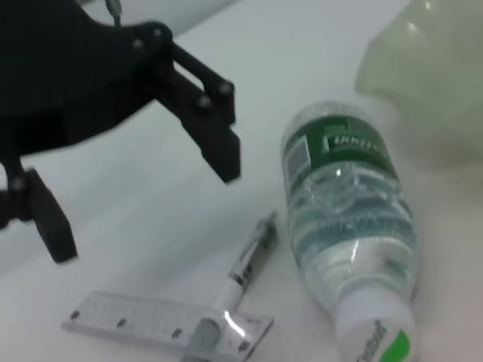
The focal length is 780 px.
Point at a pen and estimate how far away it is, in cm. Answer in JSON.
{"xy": [207, 335], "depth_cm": 39.1}
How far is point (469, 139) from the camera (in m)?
0.433
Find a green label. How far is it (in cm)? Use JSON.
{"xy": [329, 140], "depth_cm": 40.8}
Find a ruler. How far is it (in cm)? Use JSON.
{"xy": [158, 324], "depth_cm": 42.5}
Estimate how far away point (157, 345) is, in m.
0.415
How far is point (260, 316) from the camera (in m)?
0.382
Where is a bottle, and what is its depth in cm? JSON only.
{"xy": [352, 234], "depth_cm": 35.1}
